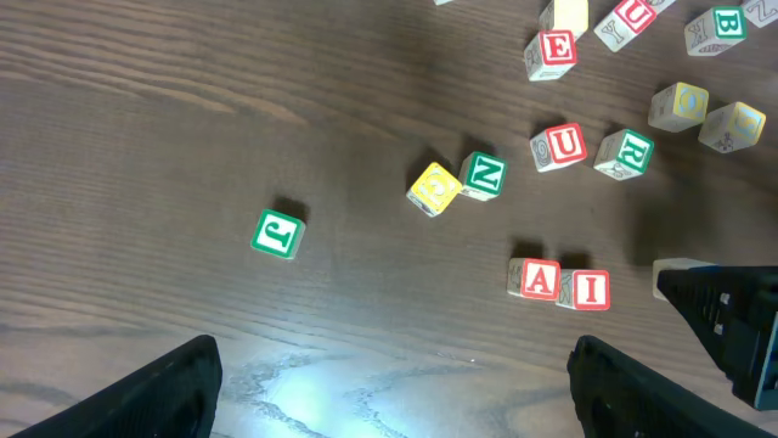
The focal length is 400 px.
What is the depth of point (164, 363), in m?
0.077
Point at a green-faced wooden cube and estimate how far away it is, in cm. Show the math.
Pixel: (280, 231)
Edge pixels: (256, 227), (299, 241)
Size in the image = √((299 − 256)² + (241 − 227)²) = 45 px
Actual size ≈ 3.3 cm
Distance from the camera = focal length × actual size ÷ size in the image = 400 × 3.3 ÷ 45 = 29.3 cm
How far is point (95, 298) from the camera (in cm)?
30.3
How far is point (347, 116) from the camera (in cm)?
33.5
